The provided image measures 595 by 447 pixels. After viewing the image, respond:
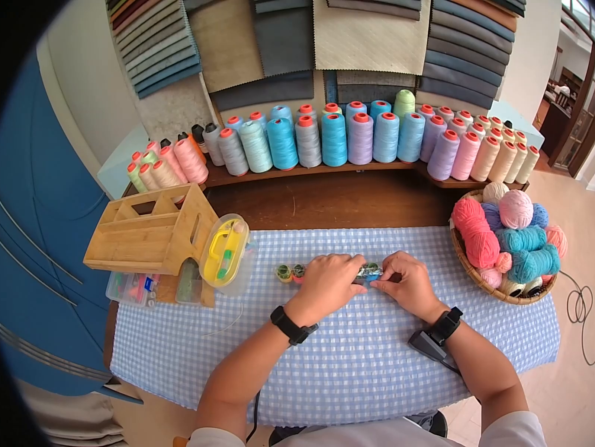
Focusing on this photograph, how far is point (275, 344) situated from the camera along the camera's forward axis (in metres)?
0.291

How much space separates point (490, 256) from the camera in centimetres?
27.1

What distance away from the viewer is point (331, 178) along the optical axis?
58.3cm

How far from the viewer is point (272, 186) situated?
0.599 m

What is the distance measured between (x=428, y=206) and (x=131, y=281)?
74.4 cm

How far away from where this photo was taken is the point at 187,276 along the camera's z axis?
1.409ft

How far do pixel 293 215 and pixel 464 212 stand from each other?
0.368 m

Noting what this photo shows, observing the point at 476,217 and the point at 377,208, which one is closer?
the point at 476,217

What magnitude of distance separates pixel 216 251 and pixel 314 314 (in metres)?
0.221

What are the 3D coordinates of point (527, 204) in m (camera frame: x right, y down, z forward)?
(0.399, -0.040, 0.246)

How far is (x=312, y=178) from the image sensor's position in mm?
592

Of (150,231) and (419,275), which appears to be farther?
(150,231)

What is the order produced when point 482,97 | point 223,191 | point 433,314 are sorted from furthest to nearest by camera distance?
point 223,191, point 482,97, point 433,314

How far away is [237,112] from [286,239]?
1.078 feet

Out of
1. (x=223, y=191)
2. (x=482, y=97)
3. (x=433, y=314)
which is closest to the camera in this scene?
(x=433, y=314)

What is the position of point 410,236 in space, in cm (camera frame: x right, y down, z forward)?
(23.8, 2.6, 44.1)

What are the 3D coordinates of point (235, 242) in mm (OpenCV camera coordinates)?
(-118, 34, 421)

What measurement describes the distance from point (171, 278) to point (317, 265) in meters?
0.355

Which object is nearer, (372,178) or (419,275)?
(419,275)

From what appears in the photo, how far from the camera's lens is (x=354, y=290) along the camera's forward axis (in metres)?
0.370

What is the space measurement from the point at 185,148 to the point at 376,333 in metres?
0.528

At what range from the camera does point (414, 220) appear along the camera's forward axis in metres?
0.472

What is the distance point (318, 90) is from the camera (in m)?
0.450
